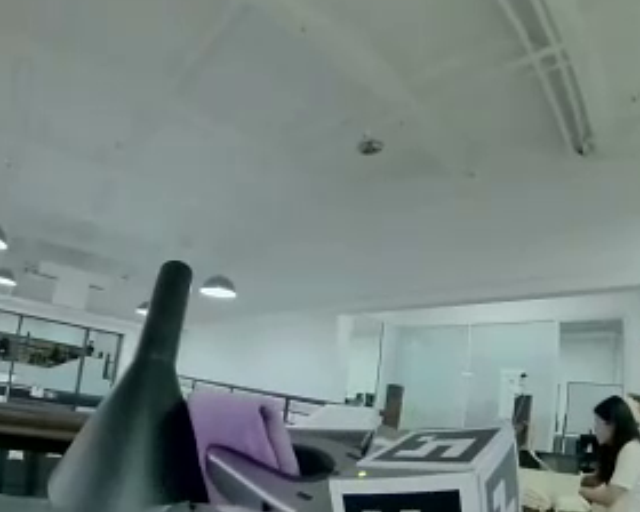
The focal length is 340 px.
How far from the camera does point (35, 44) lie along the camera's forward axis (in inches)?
79.39

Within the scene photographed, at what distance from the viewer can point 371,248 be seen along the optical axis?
4.304 meters

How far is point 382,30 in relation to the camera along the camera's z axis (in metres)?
2.491

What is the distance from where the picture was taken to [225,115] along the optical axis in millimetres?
3225

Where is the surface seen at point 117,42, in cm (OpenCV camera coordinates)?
(-145.4, -182.3, 230.8)

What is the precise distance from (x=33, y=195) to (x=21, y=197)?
0.189 metres

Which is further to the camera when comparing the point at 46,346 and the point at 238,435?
the point at 46,346

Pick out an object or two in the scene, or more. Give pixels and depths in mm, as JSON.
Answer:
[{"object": "cloth", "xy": [245, 428], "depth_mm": 214}, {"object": "lamp", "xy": [147, 410], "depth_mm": 237}]

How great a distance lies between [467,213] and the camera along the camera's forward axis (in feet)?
12.353

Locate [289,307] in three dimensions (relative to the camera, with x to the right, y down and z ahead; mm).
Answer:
(-419, 722, 4900)

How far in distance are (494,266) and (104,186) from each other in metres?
4.432

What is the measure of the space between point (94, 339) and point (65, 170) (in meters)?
4.394

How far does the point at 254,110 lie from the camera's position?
3207mm

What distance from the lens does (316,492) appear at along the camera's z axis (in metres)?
0.173

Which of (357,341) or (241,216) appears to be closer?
(241,216)

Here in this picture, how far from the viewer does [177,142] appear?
3.456 meters

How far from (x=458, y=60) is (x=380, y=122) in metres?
0.898

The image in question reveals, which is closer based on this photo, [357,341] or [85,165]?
[85,165]
